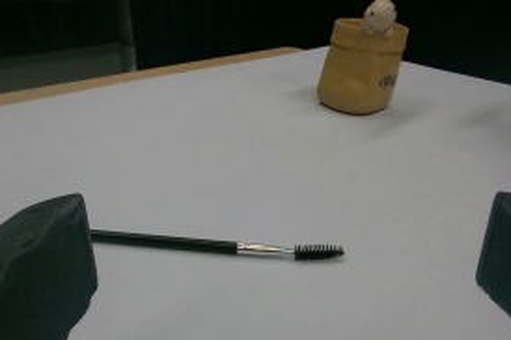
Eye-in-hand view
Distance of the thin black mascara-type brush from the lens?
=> Approximately 21 cm
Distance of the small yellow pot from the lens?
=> Approximately 39 cm
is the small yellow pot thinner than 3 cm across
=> No
